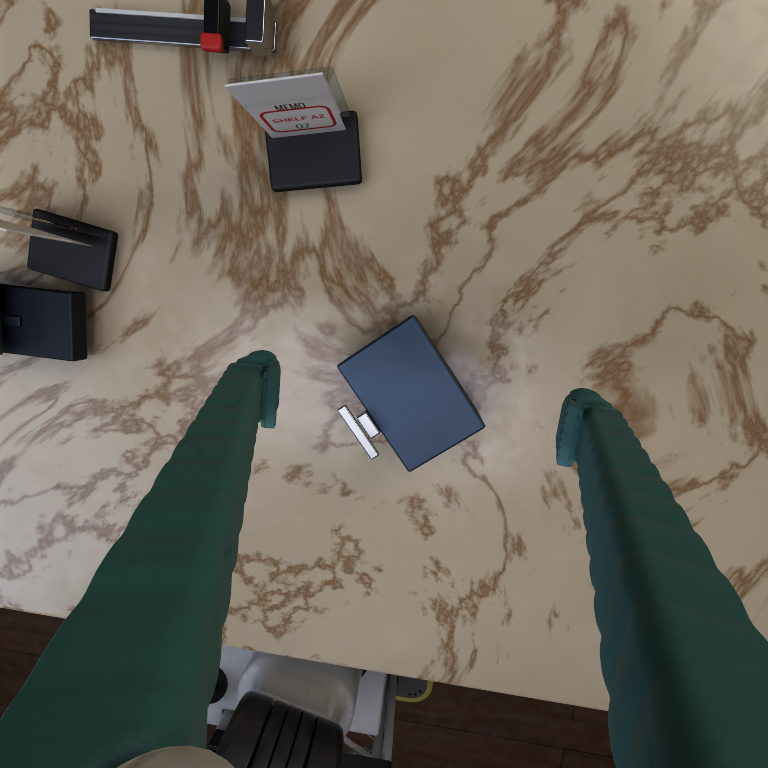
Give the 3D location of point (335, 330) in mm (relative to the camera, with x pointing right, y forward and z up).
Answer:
(-53, 467, 58)

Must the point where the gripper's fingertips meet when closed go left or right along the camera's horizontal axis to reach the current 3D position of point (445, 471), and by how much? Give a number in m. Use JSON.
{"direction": "right", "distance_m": 0.046}

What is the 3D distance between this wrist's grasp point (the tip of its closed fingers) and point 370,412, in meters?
0.13

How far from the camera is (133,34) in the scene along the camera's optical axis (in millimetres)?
424

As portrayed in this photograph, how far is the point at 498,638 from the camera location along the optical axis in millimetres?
518

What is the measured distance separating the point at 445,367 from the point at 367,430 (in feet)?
0.32

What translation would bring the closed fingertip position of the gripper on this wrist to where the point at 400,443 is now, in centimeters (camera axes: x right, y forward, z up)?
(-0.7, 12.4, -4.6)

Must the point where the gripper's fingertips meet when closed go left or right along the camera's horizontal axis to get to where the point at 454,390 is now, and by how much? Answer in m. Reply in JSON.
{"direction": "right", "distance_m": 0.044}

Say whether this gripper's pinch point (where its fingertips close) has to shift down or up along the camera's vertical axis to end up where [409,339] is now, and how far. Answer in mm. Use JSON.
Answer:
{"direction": "up", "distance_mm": 54}

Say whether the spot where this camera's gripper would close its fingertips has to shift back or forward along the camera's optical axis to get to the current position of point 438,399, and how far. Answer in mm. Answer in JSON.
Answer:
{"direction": "forward", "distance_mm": 113}

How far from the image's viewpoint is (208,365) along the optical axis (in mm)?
487

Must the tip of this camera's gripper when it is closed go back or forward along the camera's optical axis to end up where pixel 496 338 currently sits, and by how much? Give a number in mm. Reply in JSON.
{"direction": "forward", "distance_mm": 151}

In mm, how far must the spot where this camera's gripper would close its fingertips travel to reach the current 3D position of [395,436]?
130

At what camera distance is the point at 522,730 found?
1402 mm

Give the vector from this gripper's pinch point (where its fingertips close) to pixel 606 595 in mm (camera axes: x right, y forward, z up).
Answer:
(36, -187, -44)

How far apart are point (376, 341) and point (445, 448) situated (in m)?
0.12

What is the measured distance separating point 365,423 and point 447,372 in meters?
0.09

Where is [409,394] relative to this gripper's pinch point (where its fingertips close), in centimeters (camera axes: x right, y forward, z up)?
(0.2, 11.4, 0.2)

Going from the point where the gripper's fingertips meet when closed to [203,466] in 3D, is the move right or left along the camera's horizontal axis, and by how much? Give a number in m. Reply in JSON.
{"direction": "left", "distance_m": 0.075}

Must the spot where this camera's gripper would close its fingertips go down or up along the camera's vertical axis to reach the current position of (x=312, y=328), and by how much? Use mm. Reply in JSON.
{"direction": "up", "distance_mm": 73}
